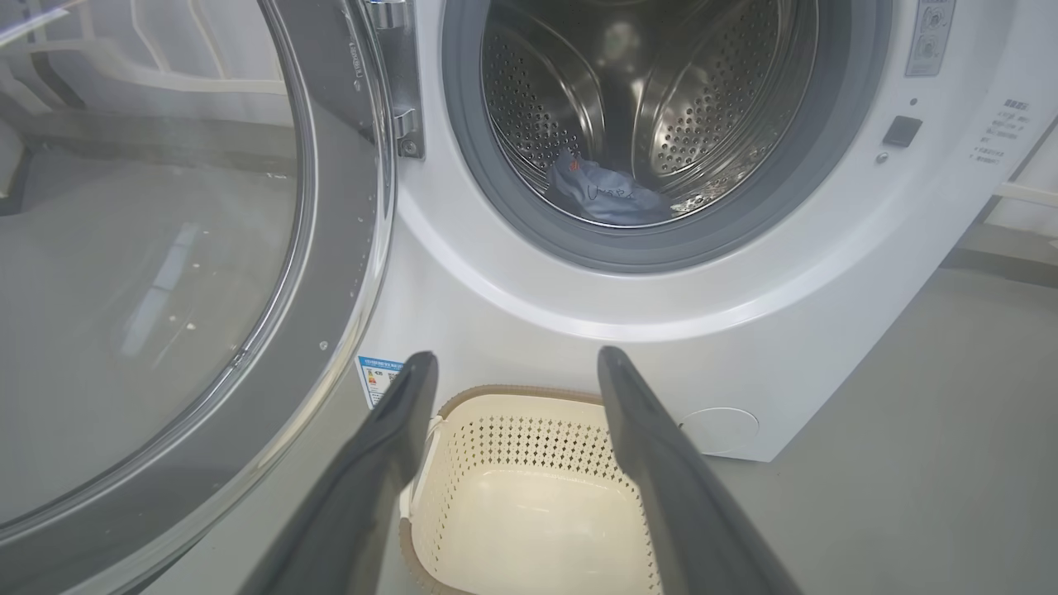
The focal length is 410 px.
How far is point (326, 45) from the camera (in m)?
0.220
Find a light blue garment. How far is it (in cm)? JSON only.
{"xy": [618, 203], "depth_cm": 46.4}
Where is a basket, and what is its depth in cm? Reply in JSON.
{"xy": [523, 521], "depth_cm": 48.9}
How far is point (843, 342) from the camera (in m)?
0.411
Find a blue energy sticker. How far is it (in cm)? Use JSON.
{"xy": [380, 370], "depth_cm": 50.2}
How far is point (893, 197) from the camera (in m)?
0.328
